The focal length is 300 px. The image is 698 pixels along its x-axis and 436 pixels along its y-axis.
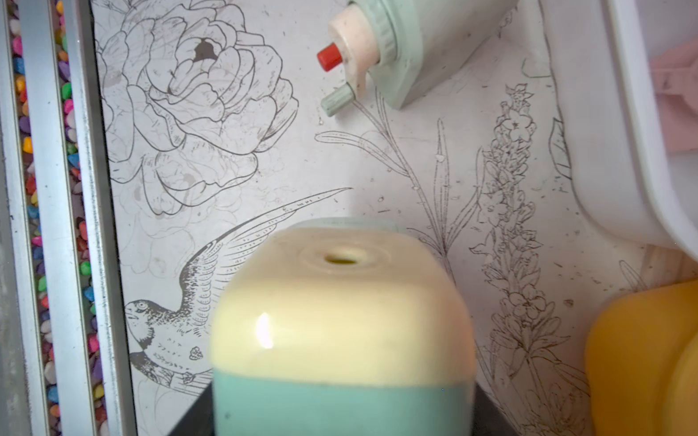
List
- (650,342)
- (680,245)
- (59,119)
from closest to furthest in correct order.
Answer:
(680,245)
(650,342)
(59,119)

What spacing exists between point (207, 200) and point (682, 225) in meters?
0.247

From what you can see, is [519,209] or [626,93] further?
[519,209]

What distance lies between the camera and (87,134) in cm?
19.0

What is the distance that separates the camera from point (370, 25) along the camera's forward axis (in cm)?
12.0

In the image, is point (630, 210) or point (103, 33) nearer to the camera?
point (630, 210)

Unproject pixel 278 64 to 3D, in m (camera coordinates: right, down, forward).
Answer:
(-0.047, -0.096, 0.193)

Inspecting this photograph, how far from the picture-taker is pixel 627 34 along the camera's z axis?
0.452 ft

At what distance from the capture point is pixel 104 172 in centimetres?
19.8

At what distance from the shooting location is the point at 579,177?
18.4 cm

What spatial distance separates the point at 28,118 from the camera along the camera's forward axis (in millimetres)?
192

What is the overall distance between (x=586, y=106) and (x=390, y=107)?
0.110 metres

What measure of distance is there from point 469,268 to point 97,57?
28.0cm

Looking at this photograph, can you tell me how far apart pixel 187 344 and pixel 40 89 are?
0.609 ft

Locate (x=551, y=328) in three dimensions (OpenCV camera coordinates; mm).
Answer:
(133, 67, 204)

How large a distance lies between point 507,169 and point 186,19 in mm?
235

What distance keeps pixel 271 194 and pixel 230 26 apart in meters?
0.109

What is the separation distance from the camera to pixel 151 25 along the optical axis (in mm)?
190

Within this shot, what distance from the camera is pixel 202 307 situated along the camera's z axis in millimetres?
197

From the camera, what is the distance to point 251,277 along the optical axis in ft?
0.203

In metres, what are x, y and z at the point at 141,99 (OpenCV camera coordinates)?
(-0.138, -0.074, 0.191)

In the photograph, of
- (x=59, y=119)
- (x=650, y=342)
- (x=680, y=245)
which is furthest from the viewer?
(x=59, y=119)

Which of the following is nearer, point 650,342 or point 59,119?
point 650,342
